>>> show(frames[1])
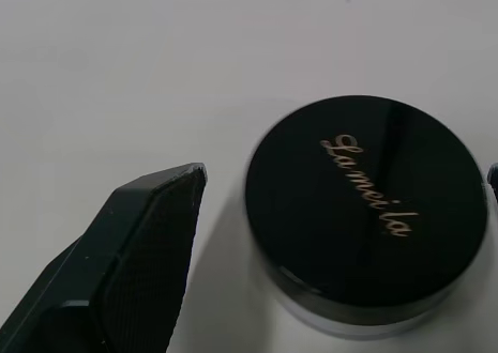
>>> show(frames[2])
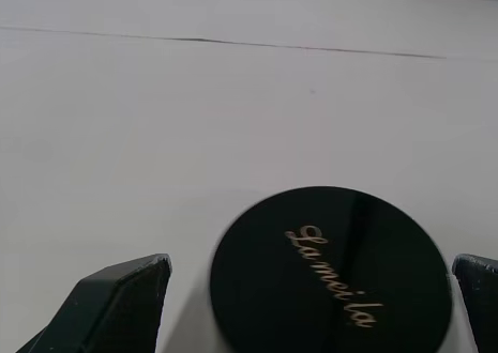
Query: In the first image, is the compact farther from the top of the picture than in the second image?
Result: no
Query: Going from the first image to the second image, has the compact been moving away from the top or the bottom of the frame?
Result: the top
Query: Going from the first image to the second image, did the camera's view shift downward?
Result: no
